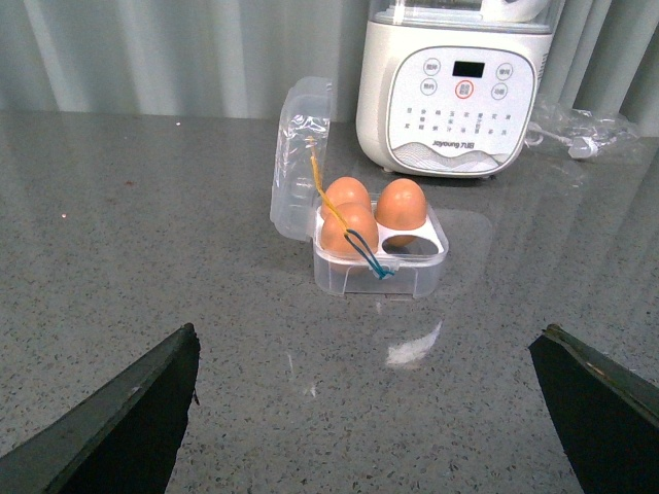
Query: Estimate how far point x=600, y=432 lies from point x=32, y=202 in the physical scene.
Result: 0.505 meters
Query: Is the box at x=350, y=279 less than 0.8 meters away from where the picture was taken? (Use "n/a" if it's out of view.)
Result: Yes
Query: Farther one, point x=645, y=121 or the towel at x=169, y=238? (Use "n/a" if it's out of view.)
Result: n/a
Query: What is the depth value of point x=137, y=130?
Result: 0.642 meters
